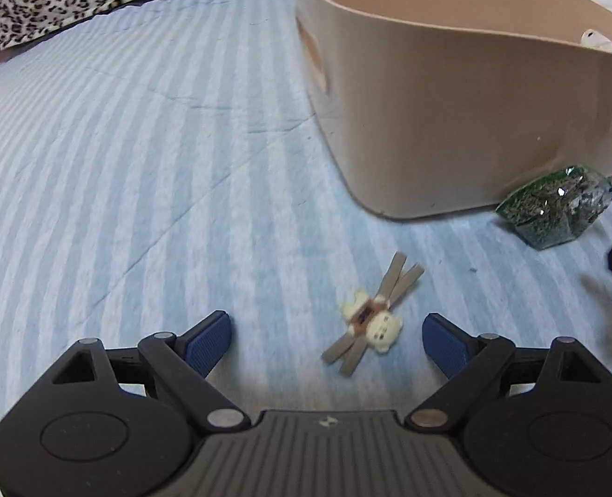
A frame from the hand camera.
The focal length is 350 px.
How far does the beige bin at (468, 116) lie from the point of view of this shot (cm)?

12.1cm.

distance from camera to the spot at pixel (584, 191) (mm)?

138mm.

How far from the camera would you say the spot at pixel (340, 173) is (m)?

0.206m.

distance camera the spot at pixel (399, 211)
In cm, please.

17.6cm.

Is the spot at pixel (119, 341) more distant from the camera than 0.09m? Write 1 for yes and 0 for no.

1

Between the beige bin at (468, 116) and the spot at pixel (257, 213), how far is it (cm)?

12.0cm.

